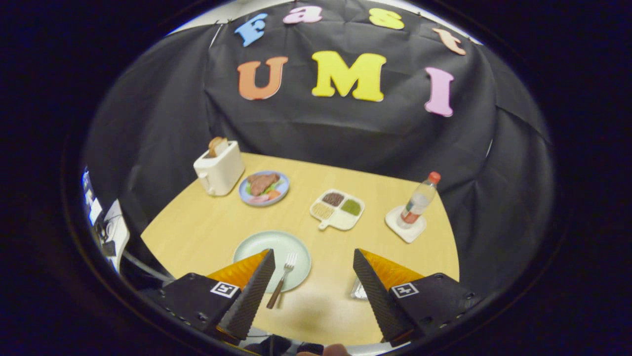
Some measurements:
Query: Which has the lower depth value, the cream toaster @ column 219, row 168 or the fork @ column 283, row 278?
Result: fork
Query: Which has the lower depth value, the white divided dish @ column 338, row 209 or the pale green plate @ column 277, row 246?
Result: pale green plate
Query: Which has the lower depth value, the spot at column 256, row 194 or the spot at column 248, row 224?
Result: spot at column 248, row 224
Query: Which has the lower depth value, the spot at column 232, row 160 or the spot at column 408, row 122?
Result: spot at column 232, row 160
